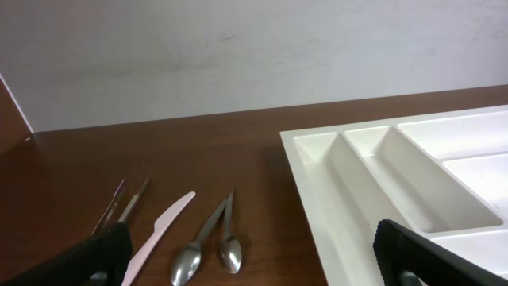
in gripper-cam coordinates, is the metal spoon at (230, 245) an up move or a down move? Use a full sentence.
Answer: In image space, the end effector points at the metal spoon at (230, 245) after moving down.
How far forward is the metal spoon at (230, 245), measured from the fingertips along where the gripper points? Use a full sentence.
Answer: Counting only the direction the gripper points, the metal spoon at (230, 245) is ahead of the jaw tips by 5.4 in.
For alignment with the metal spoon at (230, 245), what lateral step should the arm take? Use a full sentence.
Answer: The horizontal offset in the image from the tool tip to the metal spoon at (230, 245) is 1.0 in to the left.
